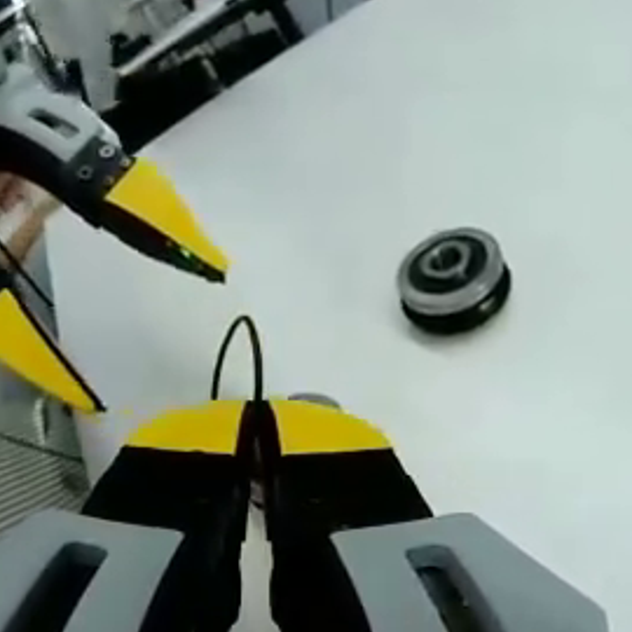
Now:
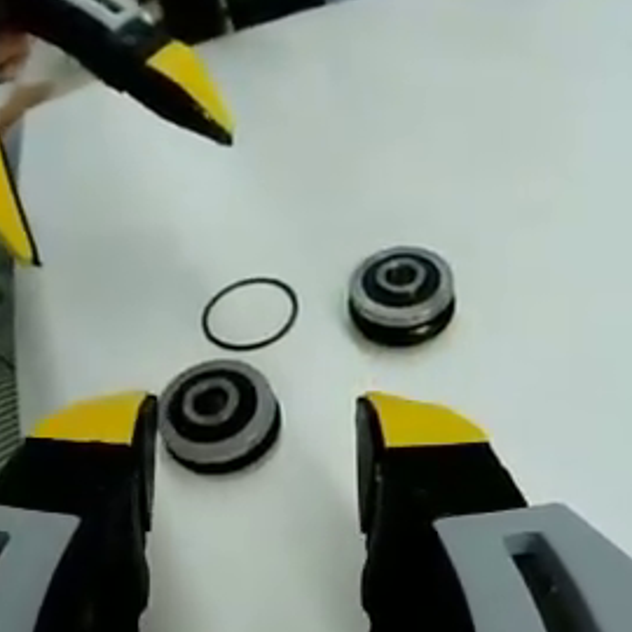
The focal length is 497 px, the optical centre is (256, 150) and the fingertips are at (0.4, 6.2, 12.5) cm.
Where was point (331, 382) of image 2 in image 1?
[395, 385]
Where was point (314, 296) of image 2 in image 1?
[363, 305]
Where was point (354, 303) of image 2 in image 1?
[406, 300]
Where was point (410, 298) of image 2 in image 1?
[461, 279]
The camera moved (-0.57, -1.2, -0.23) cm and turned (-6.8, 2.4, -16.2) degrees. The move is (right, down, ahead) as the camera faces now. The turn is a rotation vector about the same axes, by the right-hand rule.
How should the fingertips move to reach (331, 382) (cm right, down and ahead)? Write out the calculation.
Same point in image 1: (395, 385)
Lens distortion: too large to triangulate
Estimated depth ~ 17.0 cm
Right of the camera ~ 2.8 cm
Down from the camera ~ 8.7 cm
Offset = (right, down, depth) - fingertips = (2.8, 8.7, 17.0) - (0.4, 6.2, 12.5) = (2.4, 2.5, 4.5) cm
Is that point where the fingertips would close? no
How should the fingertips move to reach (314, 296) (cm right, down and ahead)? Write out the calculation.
Same point in image 1: (363, 305)
Lens distortion: too large to triangulate
Estimated depth ~ 21.2 cm
Right of the camera ~ 2.6 cm
Down from the camera ~ 6.4 cm
Offset = (right, down, depth) - fingertips = (2.6, 6.4, 21.2) - (0.4, 6.2, 12.5) = (2.2, 0.2, 8.7) cm
Is that point where the fingertips would close? no
